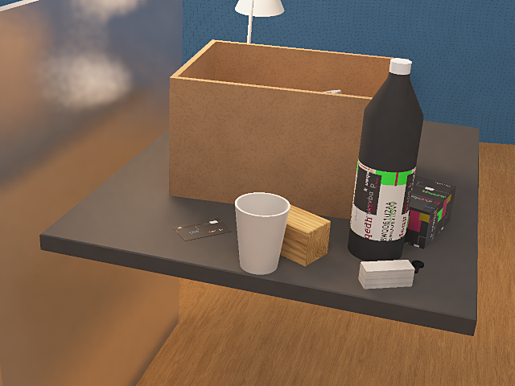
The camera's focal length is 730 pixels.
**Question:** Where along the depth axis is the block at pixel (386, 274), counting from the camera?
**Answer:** 1.07 m

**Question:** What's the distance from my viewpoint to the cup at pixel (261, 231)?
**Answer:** 1.05 m

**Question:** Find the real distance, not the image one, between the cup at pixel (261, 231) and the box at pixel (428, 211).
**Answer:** 0.29 m

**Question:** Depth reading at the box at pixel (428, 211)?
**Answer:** 1.17 m

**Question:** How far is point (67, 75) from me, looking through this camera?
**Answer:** 1.36 m

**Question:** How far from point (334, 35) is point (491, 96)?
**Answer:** 0.88 m

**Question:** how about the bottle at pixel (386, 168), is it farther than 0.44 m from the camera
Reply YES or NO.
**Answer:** YES

